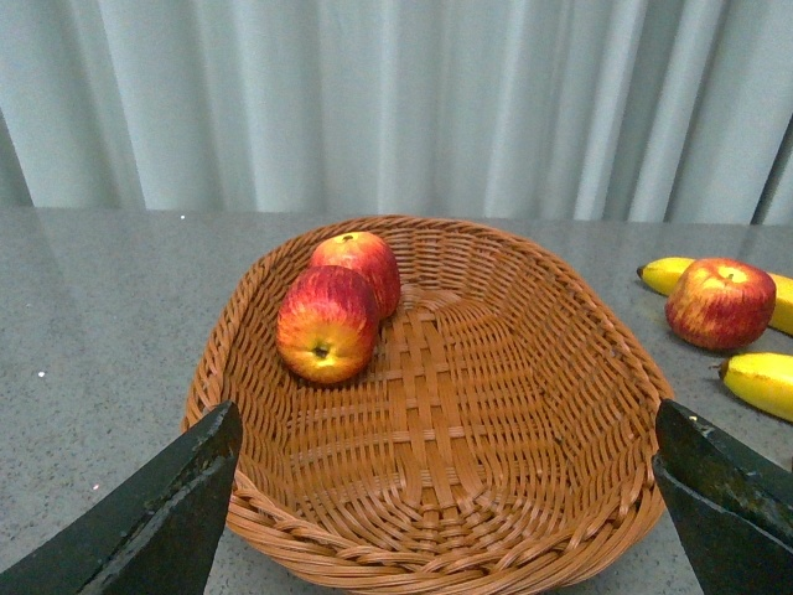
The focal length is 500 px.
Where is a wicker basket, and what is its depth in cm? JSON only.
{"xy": [480, 464], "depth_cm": 26.9}
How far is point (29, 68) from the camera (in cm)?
57.4
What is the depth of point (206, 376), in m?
0.253
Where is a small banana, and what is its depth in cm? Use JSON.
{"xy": [758, 378], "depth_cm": 32.8}
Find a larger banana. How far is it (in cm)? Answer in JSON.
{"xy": [659, 273], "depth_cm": 46.4}
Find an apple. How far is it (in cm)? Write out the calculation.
Pixel: (720, 303)
Opposite edges: (705, 347), (734, 261)
Span in pixels = √((734 − 705)² + (347 − 261)²) = 91 px
Real span ≈ 6.9 cm
Distance = focal length × real span / span in pixels = 500 × 6.9 / 91 = 37.9 cm
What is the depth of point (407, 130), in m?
0.609
